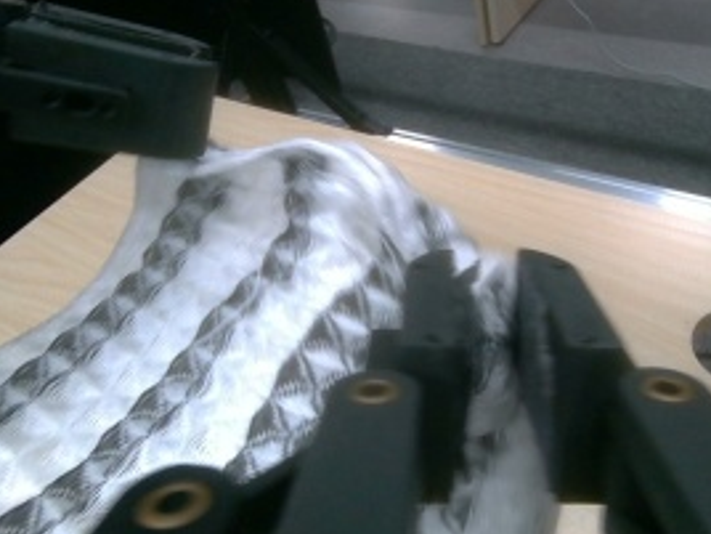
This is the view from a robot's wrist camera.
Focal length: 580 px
camera to the spot at pixel (303, 120) distance pls
A) 0.36 metres B) 0.53 metres
=> B) 0.53 metres
Say the depth of the spot at pixel (449, 126).
A) 2.88 metres B) 1.47 metres C) 0.75 metres
=> B) 1.47 metres
How much distance separates the camera from the spot at pixel (269, 309)?
A) 0.12 metres B) 0.03 metres C) 0.07 metres D) 0.04 metres
=> A) 0.12 metres
Is the spot at pixel (579, 57) out past 1.9 metres from the camera?
A) Yes B) No
=> B) No
From where the camera sits, does the spot at pixel (367, 264) lie nearer than the spot at pixel (287, 99)?
A) No B) Yes
=> B) Yes
What is the direct line distance between the spot at pixel (579, 57) and the spot at pixel (447, 89)?
A) 0.92 metres B) 1.45 metres C) 0.37 metres D) 0.59 metres
=> C) 0.37 metres
Depth to the spot at pixel (447, 89), please.
A) 3.23 metres B) 1.58 metres
=> B) 1.58 metres
How far is the spot at pixel (303, 120) to the spot at pixel (287, 99)?
A) 4.14 metres B) 2.16 metres C) 1.13 metres D) 0.59 metres
=> C) 1.13 metres
